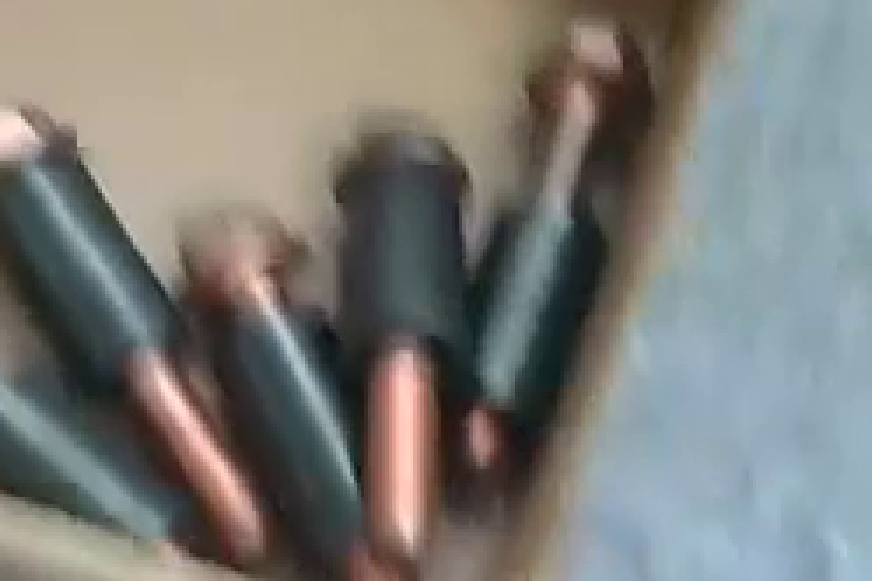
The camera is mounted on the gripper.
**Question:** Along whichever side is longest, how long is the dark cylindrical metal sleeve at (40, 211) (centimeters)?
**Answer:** 3.4 cm

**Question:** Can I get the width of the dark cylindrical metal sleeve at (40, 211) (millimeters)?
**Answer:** 16 mm

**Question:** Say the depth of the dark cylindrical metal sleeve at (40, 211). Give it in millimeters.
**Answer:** 223 mm

